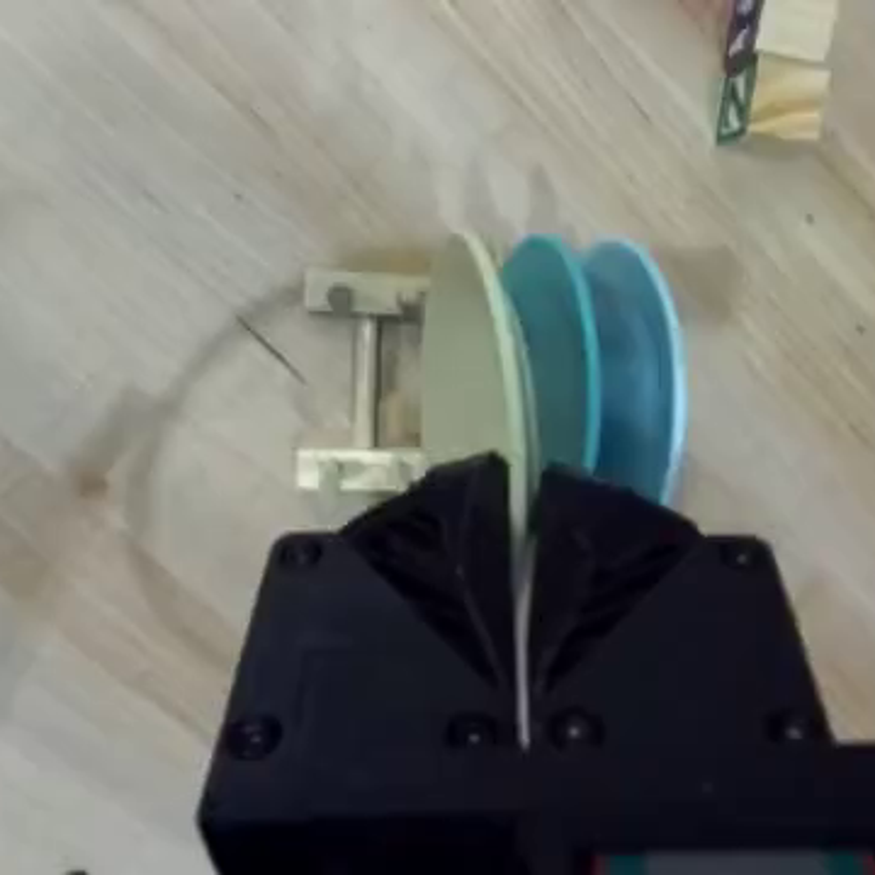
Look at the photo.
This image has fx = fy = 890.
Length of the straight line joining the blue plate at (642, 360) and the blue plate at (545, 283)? 4 cm
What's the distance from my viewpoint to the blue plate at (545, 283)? 27 cm
